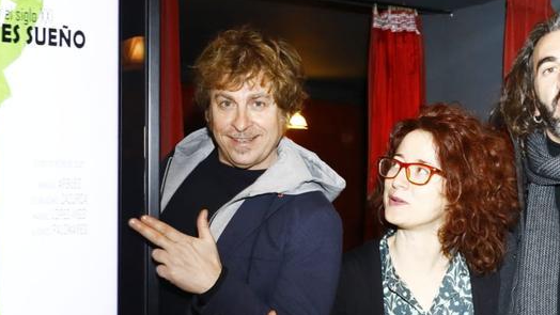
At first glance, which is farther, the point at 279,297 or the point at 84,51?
the point at 279,297

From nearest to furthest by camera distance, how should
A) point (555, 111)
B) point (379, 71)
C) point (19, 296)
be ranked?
point (19, 296) < point (555, 111) < point (379, 71)

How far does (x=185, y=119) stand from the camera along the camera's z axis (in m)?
6.64

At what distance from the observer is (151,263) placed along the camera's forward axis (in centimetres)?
141

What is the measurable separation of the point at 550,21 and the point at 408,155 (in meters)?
0.46

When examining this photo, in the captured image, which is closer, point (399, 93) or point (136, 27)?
point (136, 27)

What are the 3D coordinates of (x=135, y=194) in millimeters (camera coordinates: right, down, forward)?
(-247, 64, 1391)

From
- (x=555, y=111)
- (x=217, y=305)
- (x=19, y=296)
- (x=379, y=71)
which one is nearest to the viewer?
(x=19, y=296)

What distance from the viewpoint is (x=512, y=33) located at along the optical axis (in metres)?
4.89

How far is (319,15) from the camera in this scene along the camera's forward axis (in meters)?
6.28

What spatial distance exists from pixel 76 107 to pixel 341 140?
6684mm

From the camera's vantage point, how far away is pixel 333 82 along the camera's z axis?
7748 millimetres

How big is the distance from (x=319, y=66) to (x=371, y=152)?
204 cm

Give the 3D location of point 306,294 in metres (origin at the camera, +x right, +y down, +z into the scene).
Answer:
(0.05, 0.29, 1.76)

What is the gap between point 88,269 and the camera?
4.46 feet

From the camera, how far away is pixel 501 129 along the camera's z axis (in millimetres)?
2151

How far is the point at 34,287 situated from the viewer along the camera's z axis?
1314mm

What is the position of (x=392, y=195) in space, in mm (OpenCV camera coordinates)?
(262, 91, 1952)

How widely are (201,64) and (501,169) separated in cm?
76

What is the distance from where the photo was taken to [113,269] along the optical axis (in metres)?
1.38

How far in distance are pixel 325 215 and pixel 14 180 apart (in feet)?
2.45

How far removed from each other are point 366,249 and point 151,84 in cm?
85

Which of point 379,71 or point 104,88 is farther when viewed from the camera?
point 379,71
